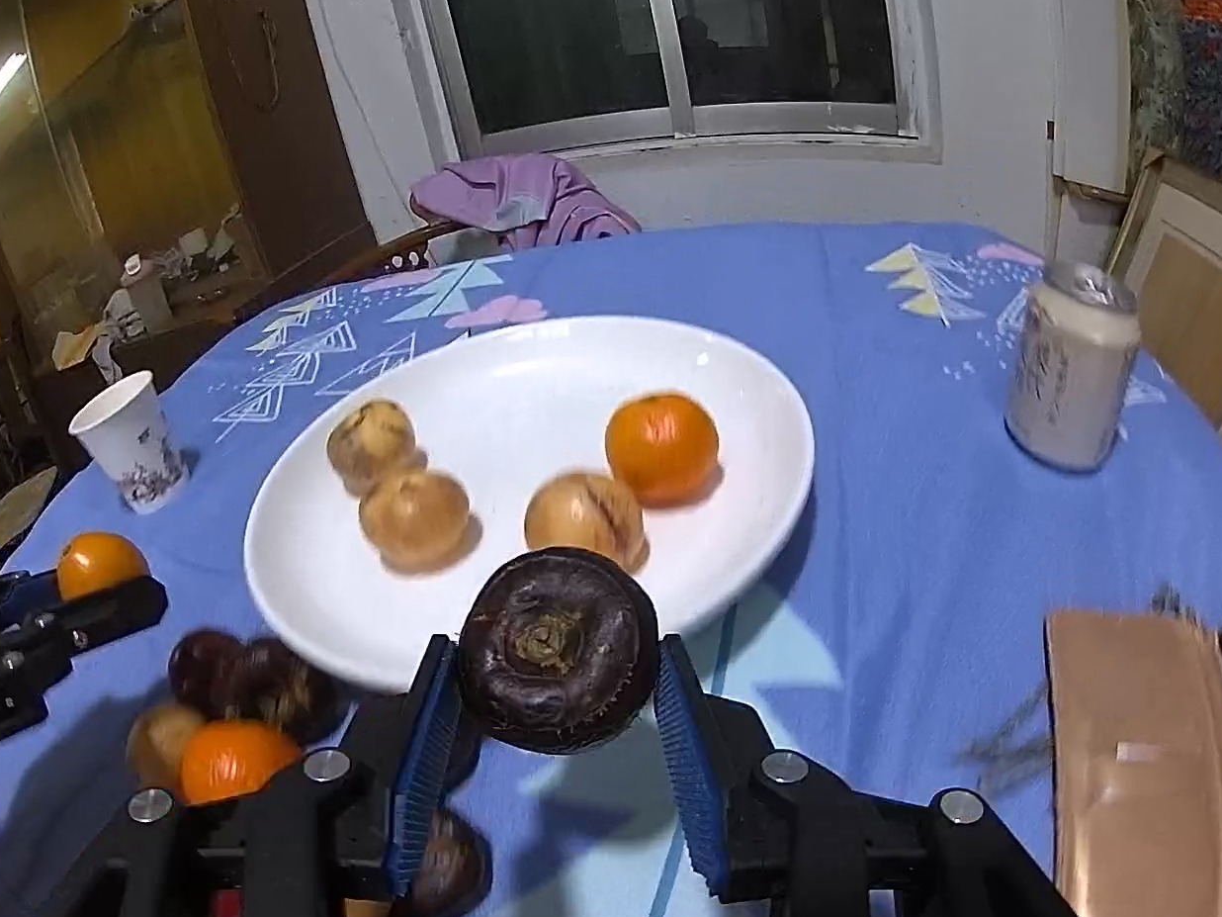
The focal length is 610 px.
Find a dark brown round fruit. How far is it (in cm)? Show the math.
Location: (563, 633)
Endpoints: (559, 548), (559, 753)
Span in pixels = 753 − 548 = 205 px
Physical span ≈ 4.2 cm
Depth = focal length × physical span / span in pixels = 610 × 4.2 / 205 = 12.5 cm
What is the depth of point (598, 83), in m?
1.210
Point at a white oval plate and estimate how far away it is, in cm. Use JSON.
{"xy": [507, 410], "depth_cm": 34.3}
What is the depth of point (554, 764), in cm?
18.5
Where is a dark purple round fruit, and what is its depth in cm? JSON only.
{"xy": [206, 655], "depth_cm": 20.4}
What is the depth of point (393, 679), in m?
0.176
